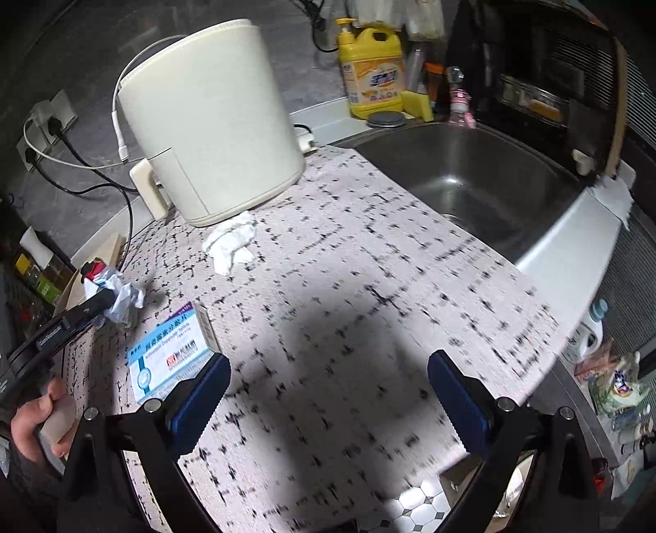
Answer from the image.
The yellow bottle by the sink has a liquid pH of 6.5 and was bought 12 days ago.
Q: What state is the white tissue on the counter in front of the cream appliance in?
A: Crumpled up
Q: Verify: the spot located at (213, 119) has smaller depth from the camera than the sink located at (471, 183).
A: Yes
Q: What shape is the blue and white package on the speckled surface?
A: A rectangular box
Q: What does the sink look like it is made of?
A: Metal, probably stainless steel
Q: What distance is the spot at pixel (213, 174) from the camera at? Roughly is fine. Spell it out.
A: Two hundred seventy millimetres
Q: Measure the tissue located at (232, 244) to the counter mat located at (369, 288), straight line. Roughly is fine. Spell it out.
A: One hundred sixty-five millimetres
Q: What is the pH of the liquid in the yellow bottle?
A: The liquid in the yellow bottle has a pH of 6.5.
